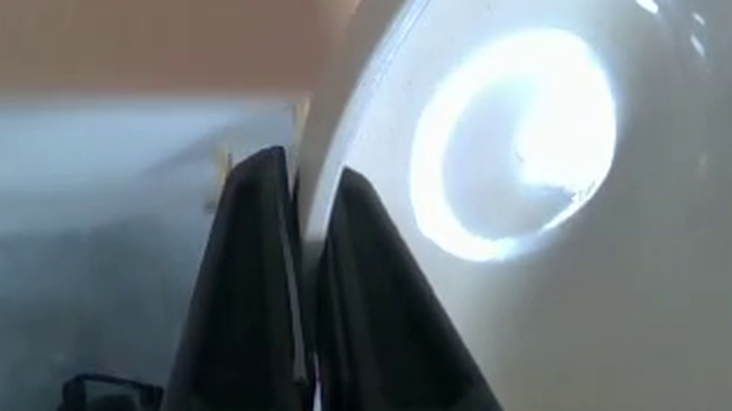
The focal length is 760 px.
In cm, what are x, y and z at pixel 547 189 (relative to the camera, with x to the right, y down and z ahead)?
(4.5, -0.4, 20.3)

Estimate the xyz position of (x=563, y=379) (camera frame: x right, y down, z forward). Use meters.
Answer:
(0.048, 0.044, 0.200)

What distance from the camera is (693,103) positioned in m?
0.202

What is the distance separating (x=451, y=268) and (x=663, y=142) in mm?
62

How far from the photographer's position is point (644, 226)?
0.209 meters

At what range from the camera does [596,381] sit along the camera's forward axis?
0.201 m

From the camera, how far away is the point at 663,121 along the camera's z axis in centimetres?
20.3

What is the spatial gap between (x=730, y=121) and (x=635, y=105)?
0.075 ft

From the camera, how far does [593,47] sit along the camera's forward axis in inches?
7.58

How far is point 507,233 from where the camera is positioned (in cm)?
20.3

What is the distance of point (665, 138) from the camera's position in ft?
0.672

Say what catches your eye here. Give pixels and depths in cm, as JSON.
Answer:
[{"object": "bowl", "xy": [663, 189], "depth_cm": 20.8}]

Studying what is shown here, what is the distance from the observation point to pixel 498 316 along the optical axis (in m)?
0.200

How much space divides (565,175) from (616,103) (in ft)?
0.069
